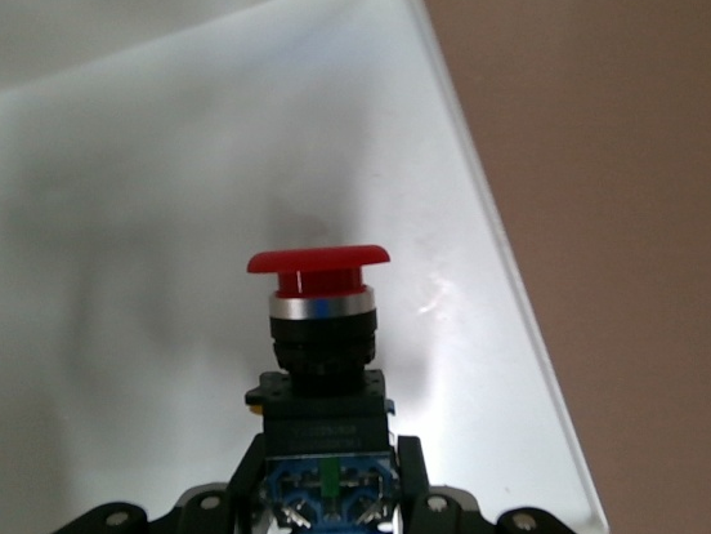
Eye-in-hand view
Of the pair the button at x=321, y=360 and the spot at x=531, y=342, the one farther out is the spot at x=531, y=342.
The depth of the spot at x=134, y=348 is 21cm.
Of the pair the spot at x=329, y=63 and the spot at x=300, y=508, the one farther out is the spot at x=329, y=63.
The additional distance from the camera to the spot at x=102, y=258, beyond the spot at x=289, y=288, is 7cm.
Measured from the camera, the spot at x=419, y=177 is 21cm away.
